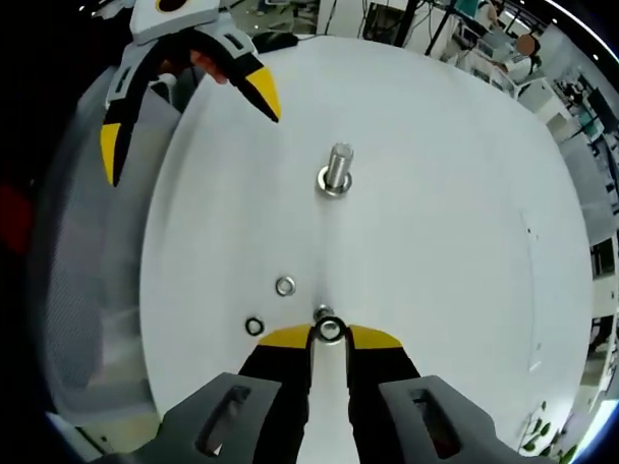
Guess how far the spot at pixel [490, 183] is from the lens.
about 25.0 cm
Tell me the distance between the small washer near [331, 331] and the spot at pixel [223, 122].
about 28.8 cm
At what distance from the camera does the small washer near [331, 331] appear?
about 12.3 cm
Say the depth of the spot at pixel [466, 369].
about 17.4 cm
Estimate the distance from the camera to the spot at pixel [234, 243].
about 21.2 cm
How far off is the spot at pixel [331, 229] from the spot at pixel [294, 90]?
about 22.9 cm
Tell me how far into the scene the spot at pixel [169, 189] sits, measured from the camera.
about 22.9 cm
